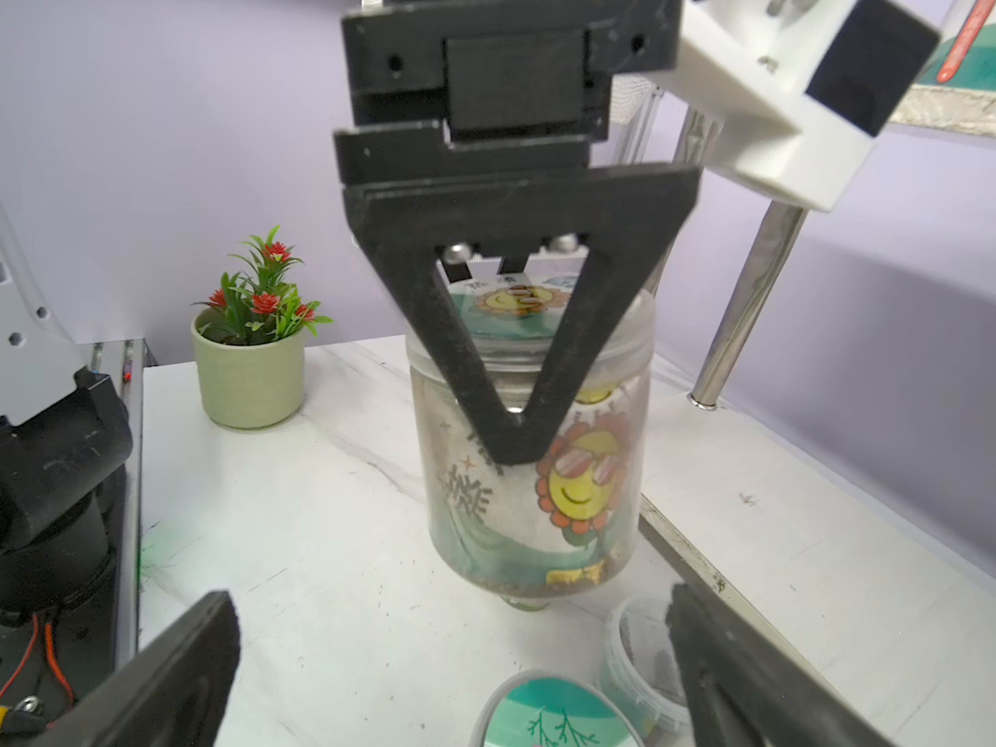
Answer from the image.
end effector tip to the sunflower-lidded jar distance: 0.05 meters
